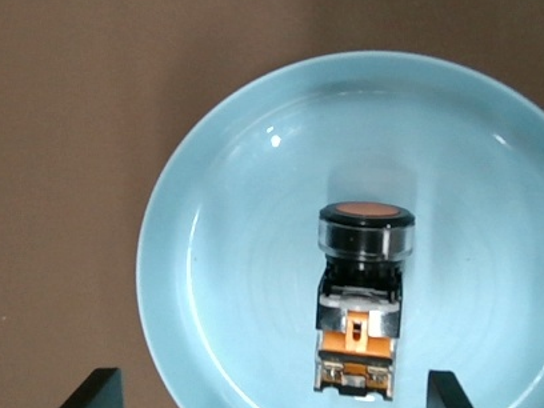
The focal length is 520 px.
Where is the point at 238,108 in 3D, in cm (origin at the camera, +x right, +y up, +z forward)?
(-1.2, 3.6, 19.6)

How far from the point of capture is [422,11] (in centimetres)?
18.7

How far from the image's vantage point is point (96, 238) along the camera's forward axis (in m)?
0.238

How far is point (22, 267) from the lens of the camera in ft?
0.821

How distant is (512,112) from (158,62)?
0.455ft

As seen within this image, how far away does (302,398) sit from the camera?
0.735ft

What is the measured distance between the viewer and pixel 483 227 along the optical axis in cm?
19.2

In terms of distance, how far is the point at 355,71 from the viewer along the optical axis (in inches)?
7.26

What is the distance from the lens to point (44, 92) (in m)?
0.229

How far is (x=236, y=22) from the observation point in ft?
0.670

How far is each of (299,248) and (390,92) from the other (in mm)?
71

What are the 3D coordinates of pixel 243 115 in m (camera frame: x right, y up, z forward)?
(-0.011, 0.034, 0.198)

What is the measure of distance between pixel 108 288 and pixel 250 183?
87mm

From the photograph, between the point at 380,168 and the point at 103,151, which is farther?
the point at 103,151

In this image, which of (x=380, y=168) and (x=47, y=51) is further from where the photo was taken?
(x=47, y=51)

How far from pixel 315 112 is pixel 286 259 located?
61 mm

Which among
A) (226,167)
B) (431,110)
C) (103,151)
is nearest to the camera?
(431,110)
